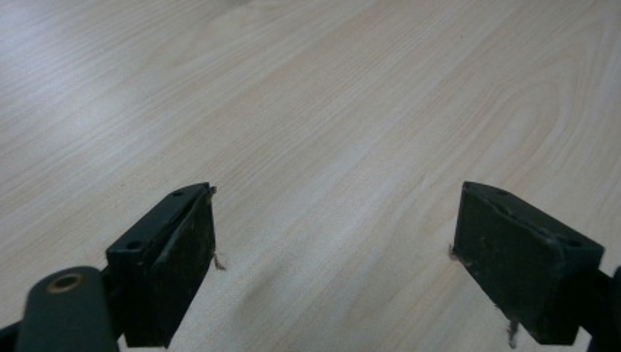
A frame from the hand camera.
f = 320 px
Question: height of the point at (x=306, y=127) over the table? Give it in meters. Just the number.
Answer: 0.000

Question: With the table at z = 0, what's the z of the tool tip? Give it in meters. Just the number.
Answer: 0.029

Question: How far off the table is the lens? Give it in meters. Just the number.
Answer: 0.129

